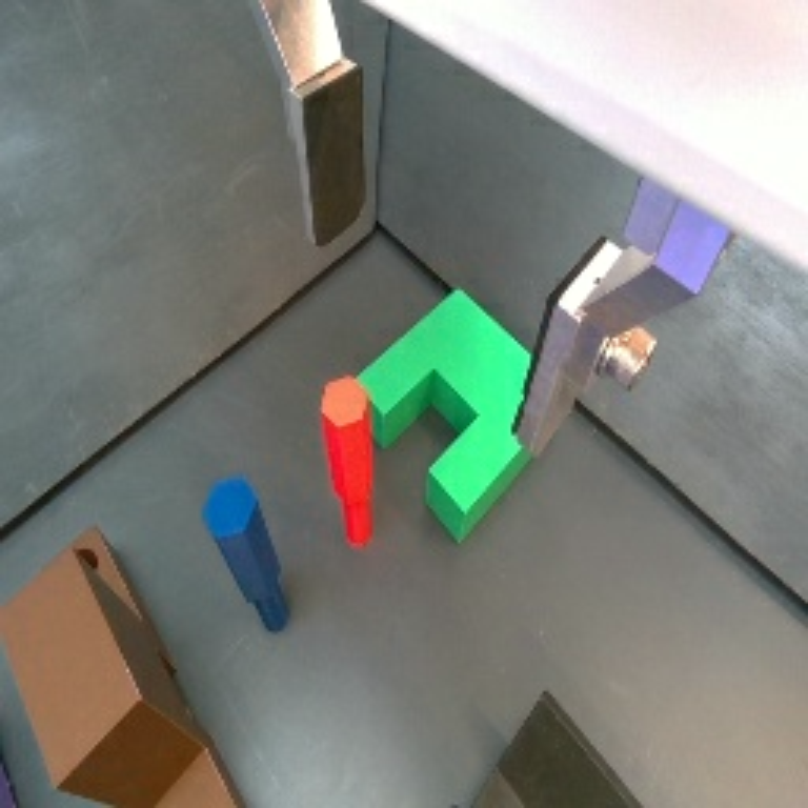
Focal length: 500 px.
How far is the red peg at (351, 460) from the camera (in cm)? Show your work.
Actual size ≈ 2.4 cm
Edge pixels: (326, 462), (374, 459)
Size in pixels = sqrt((374 - 326)^2 + (462 - 459)^2) = 48 px
Depth = focal length * actual size / size in pixels = 500 * 2.4 / 48 = 25.0 cm
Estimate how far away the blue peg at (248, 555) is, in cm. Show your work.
Actual size ≈ 2.2 cm
Edge pixels: (226, 563), (274, 547)
Size in pixels = sqrt((274 - 226)^2 + (563 - 547)^2) = 51 px
Depth = focal length * actual size / size in pixels = 500 * 2.2 / 51 = 21.6 cm
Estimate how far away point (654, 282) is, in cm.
9.7
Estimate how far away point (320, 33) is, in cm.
15.1
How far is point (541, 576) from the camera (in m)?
0.296
